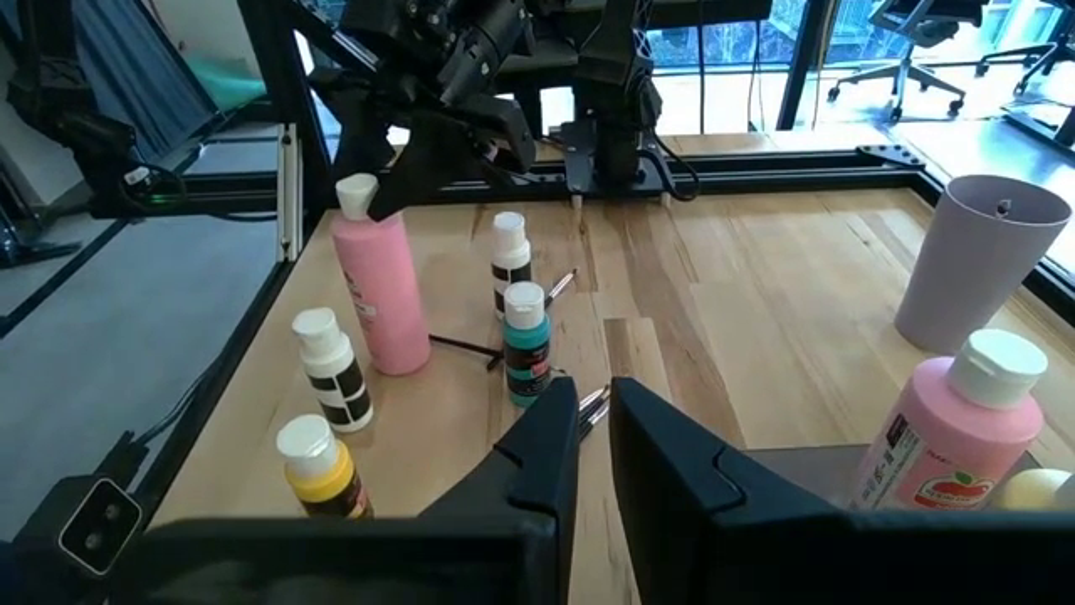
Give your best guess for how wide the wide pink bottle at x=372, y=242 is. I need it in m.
0.047
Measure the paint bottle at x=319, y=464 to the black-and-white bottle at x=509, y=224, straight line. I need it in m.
0.236
